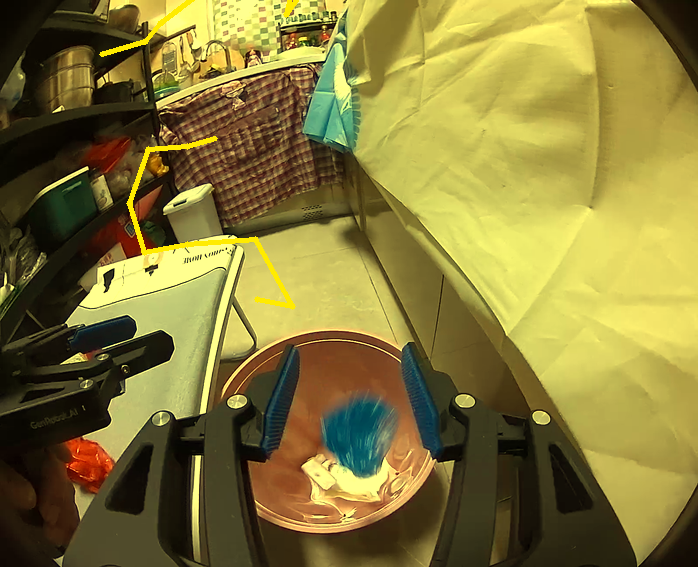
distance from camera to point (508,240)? 0.116 meters.
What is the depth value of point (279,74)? 0.845 meters.
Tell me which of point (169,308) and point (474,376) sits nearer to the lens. Point (474,376).
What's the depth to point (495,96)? 0.108 meters.
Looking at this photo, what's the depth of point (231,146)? 0.985 meters.
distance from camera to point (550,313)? 0.084 meters.
